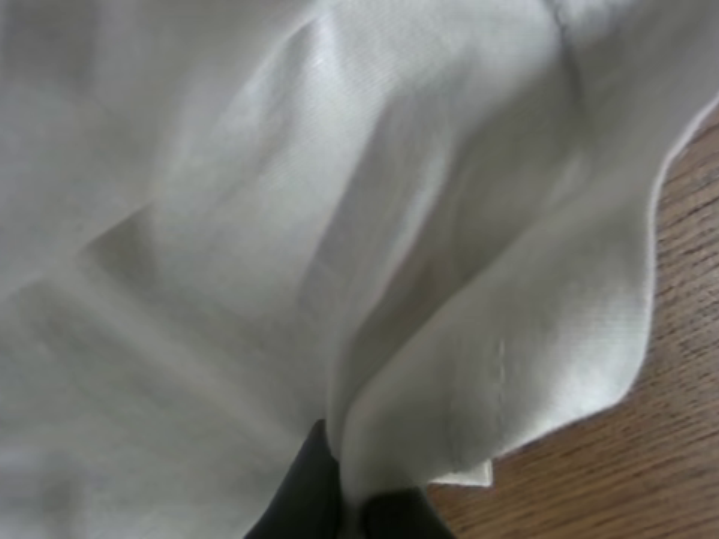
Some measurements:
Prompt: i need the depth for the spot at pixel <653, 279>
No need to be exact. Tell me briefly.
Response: Depth: 78 millimeters.

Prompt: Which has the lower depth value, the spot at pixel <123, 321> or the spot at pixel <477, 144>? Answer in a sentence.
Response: It's the spot at pixel <477, 144>.

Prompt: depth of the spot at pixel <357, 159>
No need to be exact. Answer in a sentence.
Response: It's about 80 millimeters away.

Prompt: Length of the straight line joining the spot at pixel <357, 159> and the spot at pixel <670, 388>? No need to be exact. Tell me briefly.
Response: About 67 millimeters, straight-line.

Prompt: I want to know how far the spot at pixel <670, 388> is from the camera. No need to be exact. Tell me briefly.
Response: Close to 84 millimeters.

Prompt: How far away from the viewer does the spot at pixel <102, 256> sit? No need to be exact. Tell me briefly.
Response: Somewhere near 93 millimeters.

